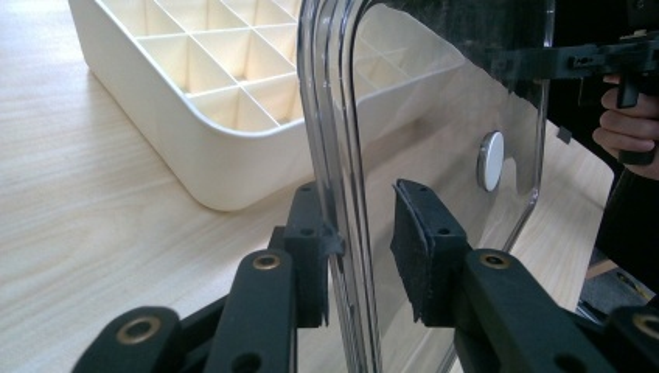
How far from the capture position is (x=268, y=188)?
22.4 cm

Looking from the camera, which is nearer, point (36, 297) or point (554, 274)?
point (36, 297)

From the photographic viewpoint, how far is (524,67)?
276mm

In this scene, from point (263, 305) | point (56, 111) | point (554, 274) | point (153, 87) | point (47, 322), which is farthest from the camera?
point (554, 274)

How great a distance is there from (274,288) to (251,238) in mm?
159

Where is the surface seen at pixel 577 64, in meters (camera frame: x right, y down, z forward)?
(0.196, -0.097, 0.265)

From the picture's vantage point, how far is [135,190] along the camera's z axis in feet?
0.681

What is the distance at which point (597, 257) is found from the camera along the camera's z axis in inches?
55.46

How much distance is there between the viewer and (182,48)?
0.246 meters

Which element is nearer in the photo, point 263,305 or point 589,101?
point 263,305

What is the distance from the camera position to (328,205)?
8.5cm

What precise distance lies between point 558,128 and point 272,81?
49.4 centimetres

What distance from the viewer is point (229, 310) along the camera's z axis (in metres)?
0.057

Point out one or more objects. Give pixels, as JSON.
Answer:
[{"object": "lid", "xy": [435, 101]}, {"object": "box", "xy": [195, 86]}]

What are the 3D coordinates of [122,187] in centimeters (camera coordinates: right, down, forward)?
(-12.7, 0.0, 20.6)

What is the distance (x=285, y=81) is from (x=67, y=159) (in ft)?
0.492

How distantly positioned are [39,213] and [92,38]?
0.119 meters

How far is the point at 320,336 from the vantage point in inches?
7.59
